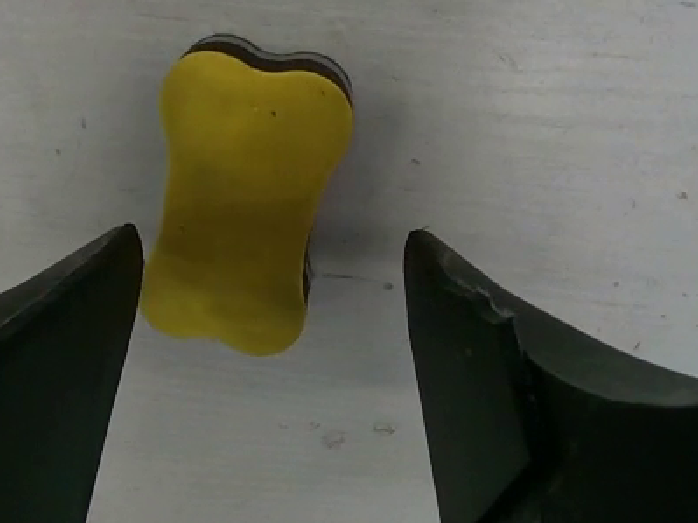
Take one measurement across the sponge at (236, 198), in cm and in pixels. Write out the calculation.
Real size ≈ 6.9 cm
Opposite edges: (204, 338), (270, 53)
Size in the image = √((270 − 204)² + (338 − 53)²) = 293 px
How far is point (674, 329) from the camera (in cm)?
17.4
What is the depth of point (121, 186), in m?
0.170
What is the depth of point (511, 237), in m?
0.167
